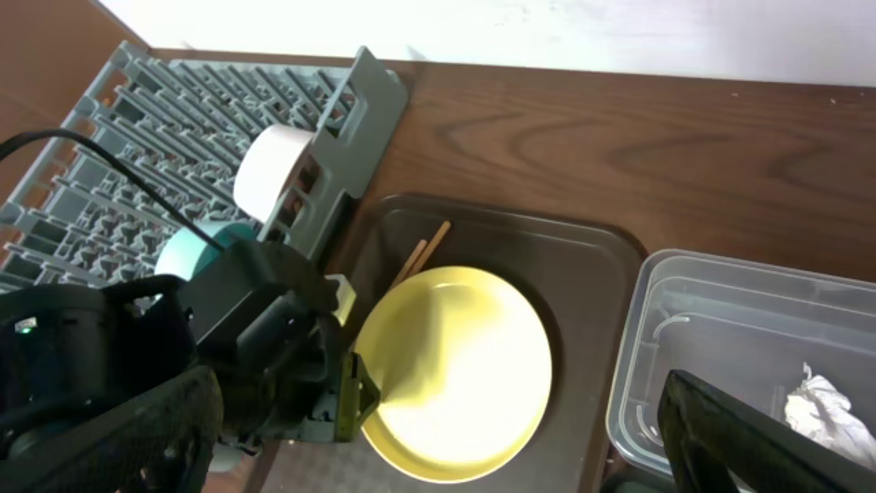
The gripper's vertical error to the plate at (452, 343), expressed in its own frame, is 185 millimetres down.
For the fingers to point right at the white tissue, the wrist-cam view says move down.
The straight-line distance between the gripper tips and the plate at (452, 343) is 326 millimetres.
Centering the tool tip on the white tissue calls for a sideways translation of 254 millimetres right.
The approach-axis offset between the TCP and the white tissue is 148 millimetres.
